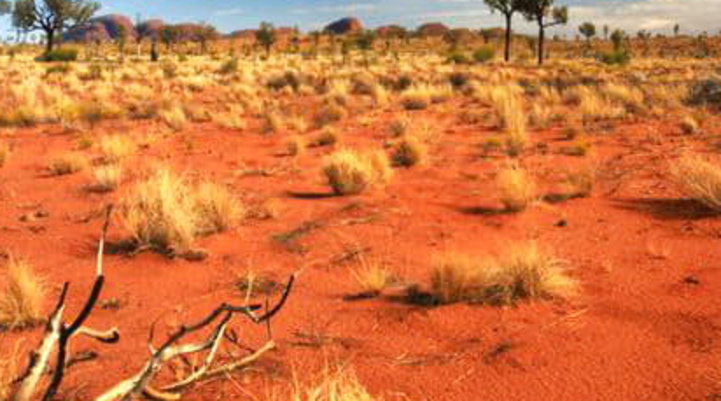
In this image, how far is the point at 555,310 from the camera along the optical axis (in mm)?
4721

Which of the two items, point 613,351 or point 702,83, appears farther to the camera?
point 702,83

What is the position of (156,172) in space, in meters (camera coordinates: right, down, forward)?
(-3.13, -0.48, 9.95)

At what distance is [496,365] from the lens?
3.97m

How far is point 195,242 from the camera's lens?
683 centimetres

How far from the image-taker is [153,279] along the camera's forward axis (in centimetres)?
592

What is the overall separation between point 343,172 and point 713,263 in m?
4.85

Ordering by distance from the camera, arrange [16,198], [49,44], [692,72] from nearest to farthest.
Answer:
[16,198] → [692,72] → [49,44]

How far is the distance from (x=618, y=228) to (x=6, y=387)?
5620 mm

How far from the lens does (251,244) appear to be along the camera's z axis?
22.4ft

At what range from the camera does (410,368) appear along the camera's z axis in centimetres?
401

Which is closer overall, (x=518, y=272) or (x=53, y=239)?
(x=518, y=272)

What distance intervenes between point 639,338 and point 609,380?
64cm

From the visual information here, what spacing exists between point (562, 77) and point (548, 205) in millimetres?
17828

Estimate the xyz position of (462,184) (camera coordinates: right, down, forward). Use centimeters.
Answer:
(151, -25, 898)

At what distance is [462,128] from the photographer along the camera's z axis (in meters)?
13.8

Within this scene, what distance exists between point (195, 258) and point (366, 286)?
2.07 m

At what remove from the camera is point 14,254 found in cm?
650

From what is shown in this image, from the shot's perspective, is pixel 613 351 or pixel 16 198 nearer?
pixel 613 351

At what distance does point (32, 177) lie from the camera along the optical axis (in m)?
10.5

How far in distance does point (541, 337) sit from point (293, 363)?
1668 millimetres

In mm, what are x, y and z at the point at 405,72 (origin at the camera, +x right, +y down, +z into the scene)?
(2206, -6145, 29143)

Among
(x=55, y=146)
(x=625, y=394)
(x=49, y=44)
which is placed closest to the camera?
(x=625, y=394)
